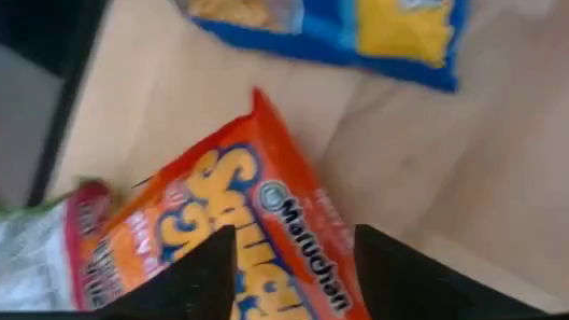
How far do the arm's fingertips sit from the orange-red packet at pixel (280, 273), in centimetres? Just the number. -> 1.4
